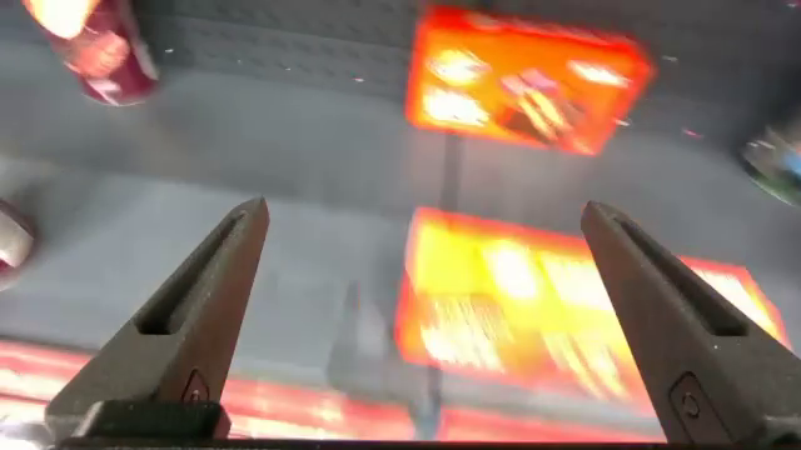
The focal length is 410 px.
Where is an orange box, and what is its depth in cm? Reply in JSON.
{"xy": [518, 81], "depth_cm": 37.5}
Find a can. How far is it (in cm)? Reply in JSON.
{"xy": [90, 29], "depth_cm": 34.5}
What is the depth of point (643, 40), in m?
0.368
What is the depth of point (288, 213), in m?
0.355
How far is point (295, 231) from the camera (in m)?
0.345
